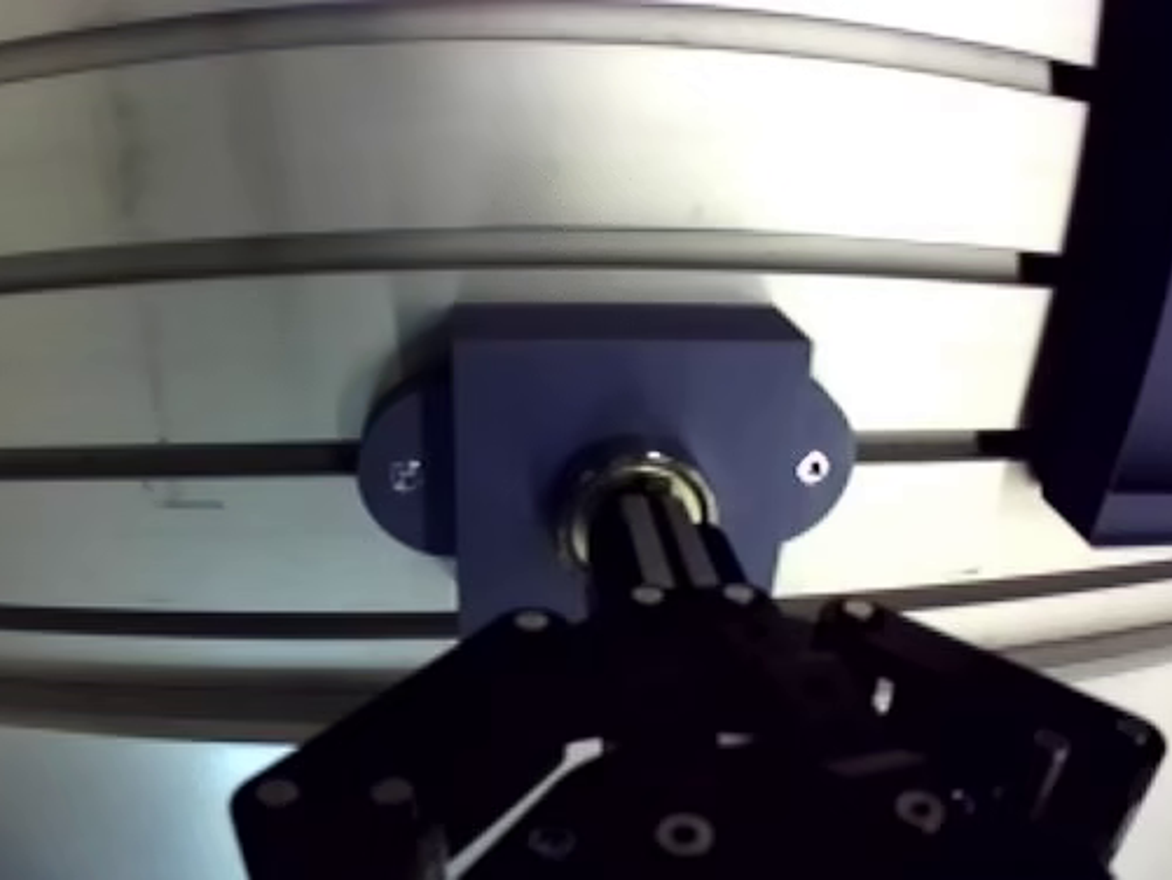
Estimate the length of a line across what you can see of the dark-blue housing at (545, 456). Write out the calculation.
True size ≈ 11.4 cm
Edge pixels: (360, 484), (843, 412)
Apparent size = √((843 - 360)² + (484 - 412)²) = 488 px
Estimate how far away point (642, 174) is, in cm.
18.4
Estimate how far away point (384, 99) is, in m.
0.175
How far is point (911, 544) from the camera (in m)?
0.230
